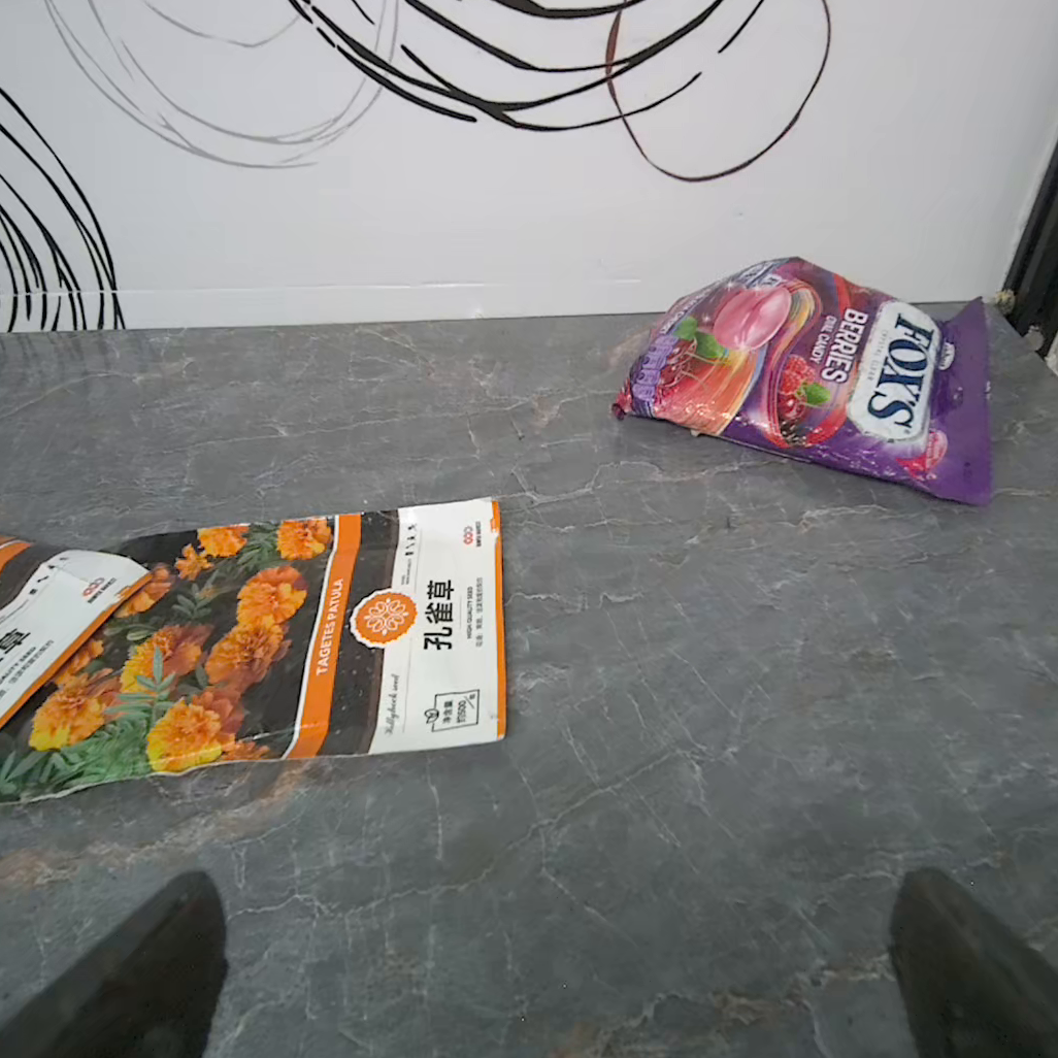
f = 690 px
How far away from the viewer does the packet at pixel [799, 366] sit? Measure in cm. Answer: 32.8 centimeters.
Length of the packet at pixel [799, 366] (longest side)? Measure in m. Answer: 0.157 meters.
